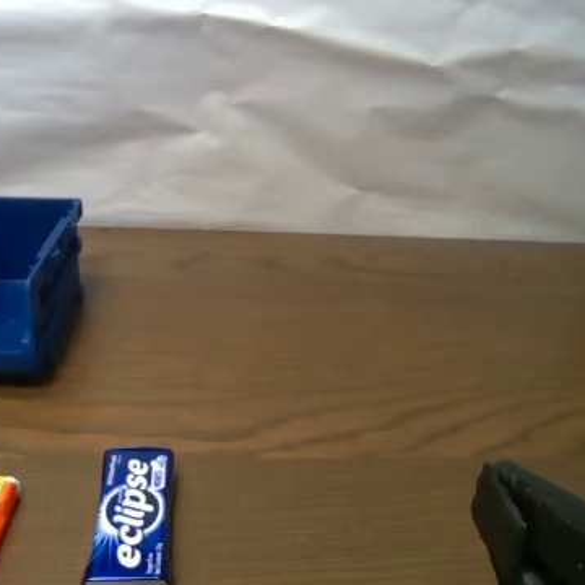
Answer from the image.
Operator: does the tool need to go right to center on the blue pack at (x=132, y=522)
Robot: No
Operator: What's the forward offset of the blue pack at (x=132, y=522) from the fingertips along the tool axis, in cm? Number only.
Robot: 10.0
